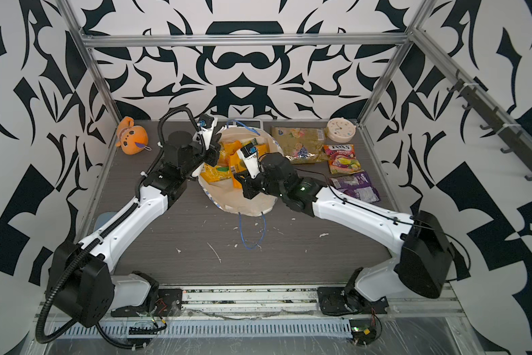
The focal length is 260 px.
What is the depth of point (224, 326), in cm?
71.6
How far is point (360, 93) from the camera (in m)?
1.157
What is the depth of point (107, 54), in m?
1.010
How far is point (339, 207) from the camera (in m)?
0.527
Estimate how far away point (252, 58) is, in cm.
103.9
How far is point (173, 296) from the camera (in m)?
0.758
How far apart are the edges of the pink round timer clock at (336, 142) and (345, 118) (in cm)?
13.6
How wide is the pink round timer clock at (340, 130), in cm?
12.5
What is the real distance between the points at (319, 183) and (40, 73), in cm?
85.6
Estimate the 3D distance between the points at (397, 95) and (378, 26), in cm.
28.4
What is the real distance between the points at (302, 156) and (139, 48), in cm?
76.9
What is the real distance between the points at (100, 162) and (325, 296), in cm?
100.7
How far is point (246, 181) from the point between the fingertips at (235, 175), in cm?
11.3
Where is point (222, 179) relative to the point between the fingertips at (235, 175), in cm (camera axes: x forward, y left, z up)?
20.1, 4.7, -3.7
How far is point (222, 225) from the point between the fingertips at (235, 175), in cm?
22.0
